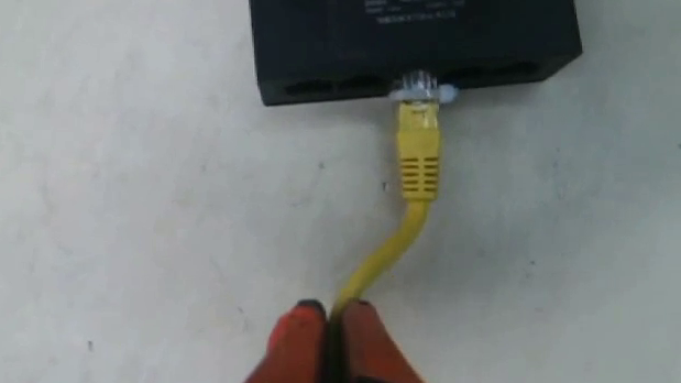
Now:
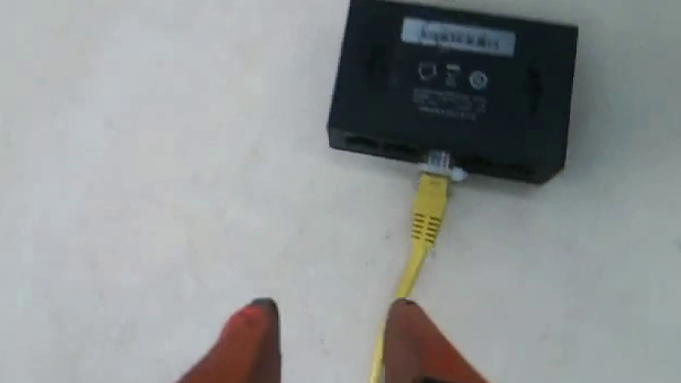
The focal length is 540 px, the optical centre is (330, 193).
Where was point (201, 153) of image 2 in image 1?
[38, 75]
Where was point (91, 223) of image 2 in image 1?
out of view
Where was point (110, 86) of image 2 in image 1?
out of view
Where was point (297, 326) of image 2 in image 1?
[191, 303]
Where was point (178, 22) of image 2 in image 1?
out of view
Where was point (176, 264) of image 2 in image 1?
[12, 233]
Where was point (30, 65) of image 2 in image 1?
out of view
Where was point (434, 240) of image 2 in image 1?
moved
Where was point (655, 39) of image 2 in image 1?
out of view
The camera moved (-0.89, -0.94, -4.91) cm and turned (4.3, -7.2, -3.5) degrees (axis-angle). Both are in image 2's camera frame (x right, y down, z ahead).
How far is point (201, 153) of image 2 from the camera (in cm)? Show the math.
Match in image 1: (38, 75)
Lens distortion: small
Corrected for the turn = (38, 75) rotated by (-4.3, 7.2, 3.5) degrees = (130, 108)
Shift in x = 130 - 201 = -71 px
Pixels from centre = 130 - 330 = -200 px
Depth = (focal length × move right - pixels from centre × move ahead) / shift = (540 × (-0.89) - (-200) × (-4.91)) / (-71) = (-480.6 - 982) / (-71) = -1462.6 / (-71) = 20.6 cm
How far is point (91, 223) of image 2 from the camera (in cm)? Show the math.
Match in image 1: out of view, so can't triangulate
Depth ≈ 20.7 cm
